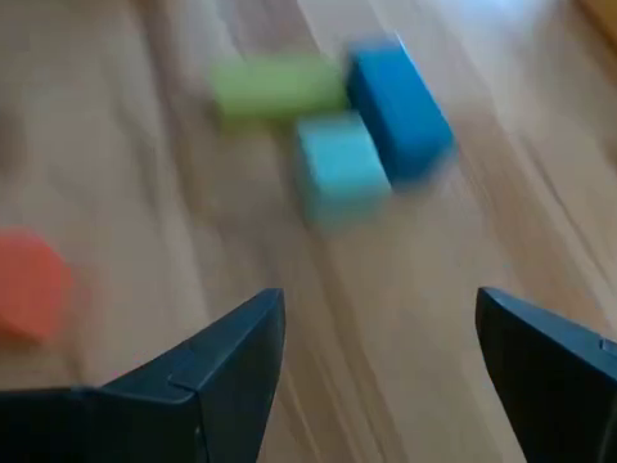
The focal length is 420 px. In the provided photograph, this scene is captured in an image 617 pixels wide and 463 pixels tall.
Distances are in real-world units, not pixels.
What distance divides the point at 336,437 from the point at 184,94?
0.544ft

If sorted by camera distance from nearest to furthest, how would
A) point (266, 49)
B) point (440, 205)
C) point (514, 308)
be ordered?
point (514, 308)
point (440, 205)
point (266, 49)

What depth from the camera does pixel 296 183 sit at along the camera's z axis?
0.189 m

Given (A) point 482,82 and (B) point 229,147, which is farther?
(A) point 482,82

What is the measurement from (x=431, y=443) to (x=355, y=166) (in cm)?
10.8

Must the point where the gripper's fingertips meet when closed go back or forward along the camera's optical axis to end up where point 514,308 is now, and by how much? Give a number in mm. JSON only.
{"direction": "back", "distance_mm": 21}

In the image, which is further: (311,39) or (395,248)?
(311,39)

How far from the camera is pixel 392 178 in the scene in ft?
0.601

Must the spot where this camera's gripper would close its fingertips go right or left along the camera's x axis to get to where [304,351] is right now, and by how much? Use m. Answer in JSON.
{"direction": "left", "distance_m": 0.022}

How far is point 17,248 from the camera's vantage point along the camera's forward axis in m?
0.140

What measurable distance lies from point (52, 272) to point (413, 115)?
15.1 centimetres

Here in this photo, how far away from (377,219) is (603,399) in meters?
0.136

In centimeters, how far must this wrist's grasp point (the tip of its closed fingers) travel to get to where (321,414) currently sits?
6.8

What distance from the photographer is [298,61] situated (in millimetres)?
204

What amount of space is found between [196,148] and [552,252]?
174 mm

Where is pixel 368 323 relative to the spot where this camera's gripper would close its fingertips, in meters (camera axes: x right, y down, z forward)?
(0.004, 0.018, 0.061)

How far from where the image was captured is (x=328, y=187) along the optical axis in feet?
0.520

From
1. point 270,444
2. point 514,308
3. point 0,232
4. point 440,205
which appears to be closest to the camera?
point 514,308

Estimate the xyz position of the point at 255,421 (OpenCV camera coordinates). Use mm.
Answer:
(-10, 38, 85)

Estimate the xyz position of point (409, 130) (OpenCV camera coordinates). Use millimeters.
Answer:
(43, -43, 174)

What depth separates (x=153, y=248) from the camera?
173mm

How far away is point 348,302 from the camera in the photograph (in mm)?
171

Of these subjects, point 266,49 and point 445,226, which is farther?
point 266,49

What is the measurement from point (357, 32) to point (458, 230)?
0.131 m

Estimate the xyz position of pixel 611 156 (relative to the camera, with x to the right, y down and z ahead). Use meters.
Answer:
(0.172, -0.043, 0.222)

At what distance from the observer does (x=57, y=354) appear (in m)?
0.153

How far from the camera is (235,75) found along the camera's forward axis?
19.6cm
